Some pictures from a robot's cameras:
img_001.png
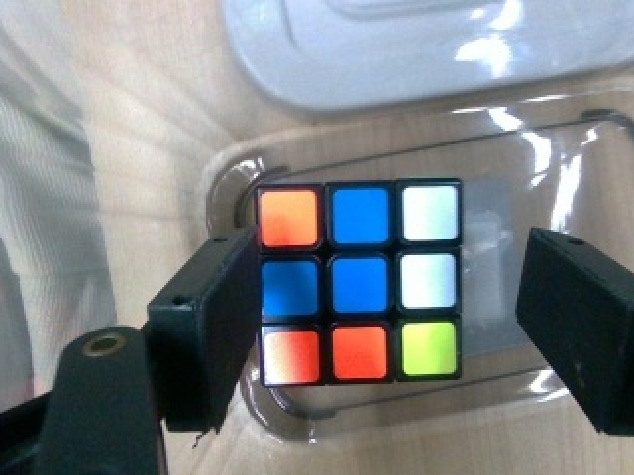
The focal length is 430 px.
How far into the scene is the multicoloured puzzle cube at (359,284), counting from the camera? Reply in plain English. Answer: Depth: 13.9 centimetres.
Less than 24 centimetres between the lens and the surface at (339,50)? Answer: Yes
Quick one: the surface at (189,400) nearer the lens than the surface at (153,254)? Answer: Yes
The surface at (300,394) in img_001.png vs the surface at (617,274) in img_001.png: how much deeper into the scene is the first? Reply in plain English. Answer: Something like 10.4 centimetres.
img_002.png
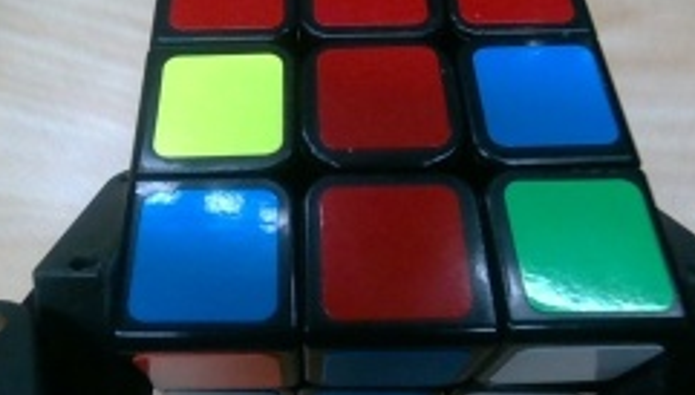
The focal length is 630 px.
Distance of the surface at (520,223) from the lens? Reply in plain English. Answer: The camera is 6.4 centimetres from the surface at (520,223).
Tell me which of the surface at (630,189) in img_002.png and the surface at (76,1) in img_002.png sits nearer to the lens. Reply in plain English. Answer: The nearer one is the surface at (630,189) in img_002.png.
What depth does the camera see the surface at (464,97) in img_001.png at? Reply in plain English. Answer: I'd say 17.2 centimetres.
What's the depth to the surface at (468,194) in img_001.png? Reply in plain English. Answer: 17.3 centimetres.
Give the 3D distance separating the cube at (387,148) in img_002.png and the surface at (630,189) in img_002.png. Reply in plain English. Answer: Close to 2.5 centimetres.
